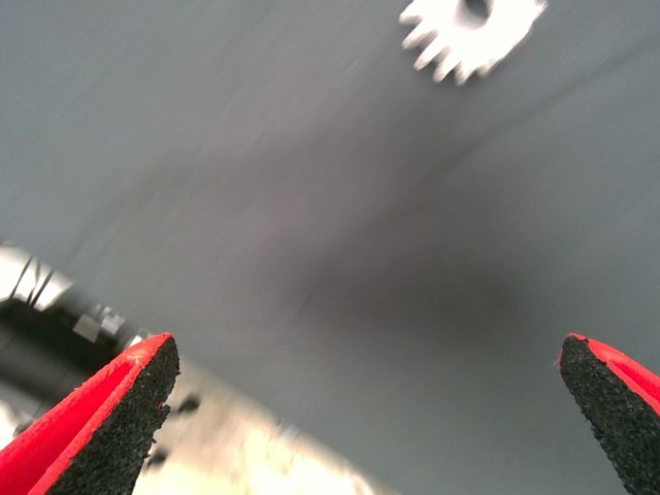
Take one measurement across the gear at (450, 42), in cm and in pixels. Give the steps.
Physical span ~ 4.4 cm
Endpoints: (403, 42), (520, 42)
Span in the image = 520 - 403 = 117 px
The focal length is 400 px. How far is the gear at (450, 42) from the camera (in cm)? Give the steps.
Depth = focal length * physical span / span in the image = 400 * 4.4 / 117 = 15.0 cm
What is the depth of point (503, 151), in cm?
16.8
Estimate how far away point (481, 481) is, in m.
0.257
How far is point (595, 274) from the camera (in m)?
0.188
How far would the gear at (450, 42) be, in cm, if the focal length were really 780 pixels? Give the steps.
Depth = focal length * physical span / span in the image = 780 * 4.4 / 117 = 29.3 cm
